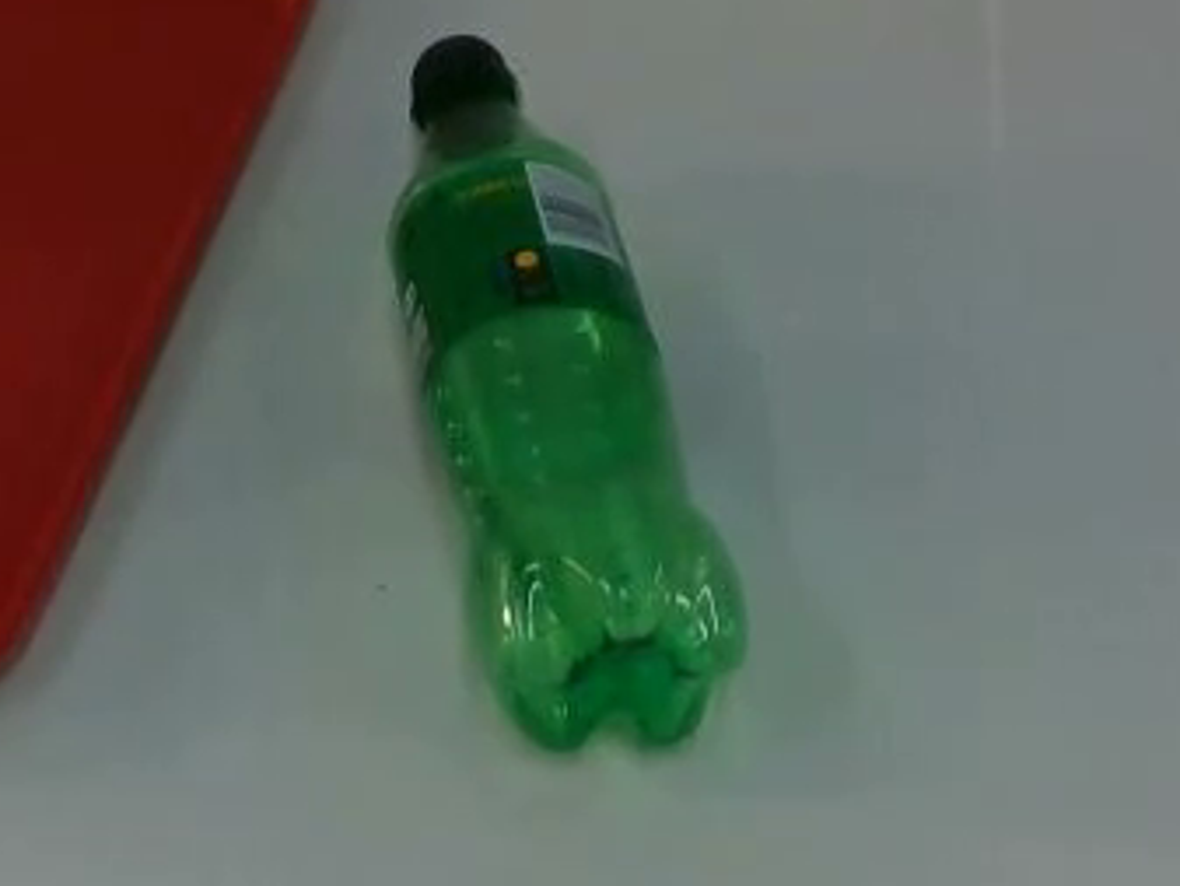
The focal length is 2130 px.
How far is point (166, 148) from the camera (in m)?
0.643
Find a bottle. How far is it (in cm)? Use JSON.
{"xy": [604, 583], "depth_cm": 46.6}
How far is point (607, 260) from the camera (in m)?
0.528
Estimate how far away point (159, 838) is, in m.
0.483
